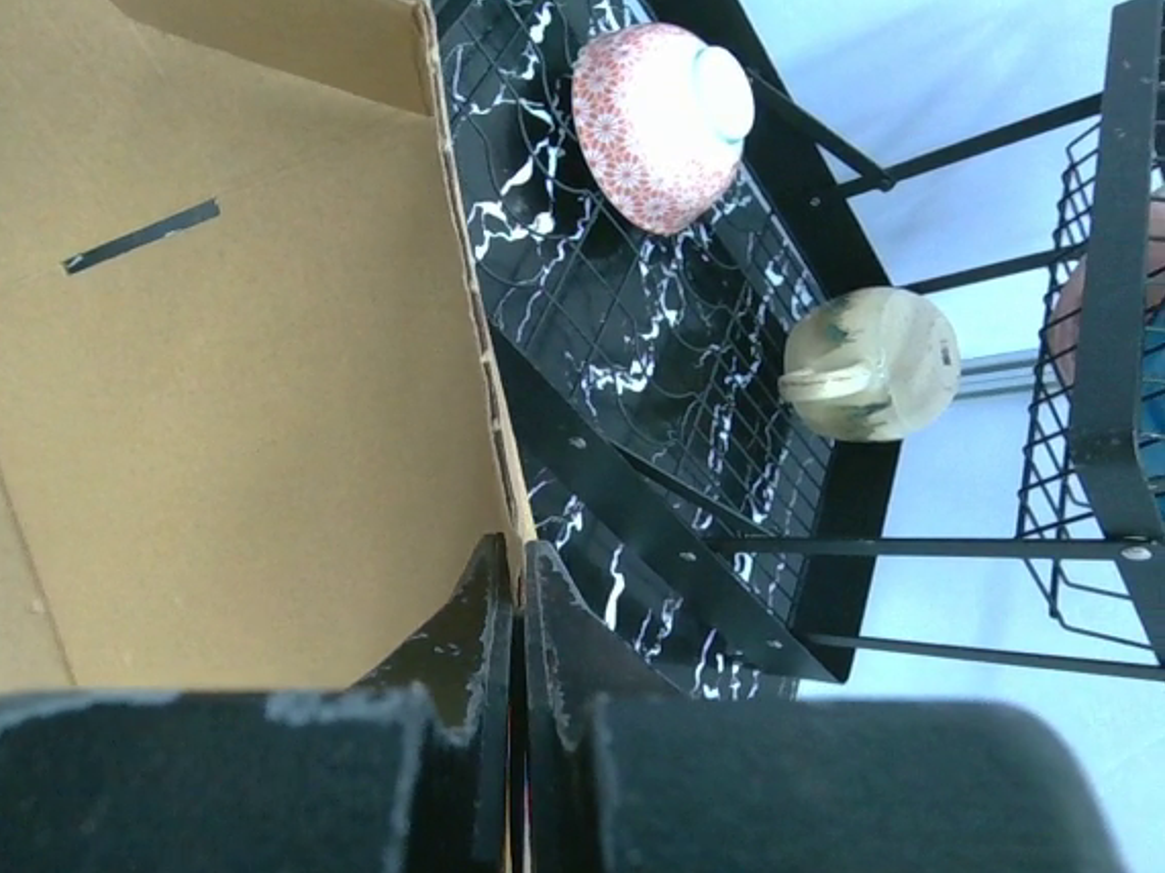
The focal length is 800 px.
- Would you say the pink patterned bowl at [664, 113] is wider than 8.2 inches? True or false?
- false
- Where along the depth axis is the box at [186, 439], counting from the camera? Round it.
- roughly 7 inches
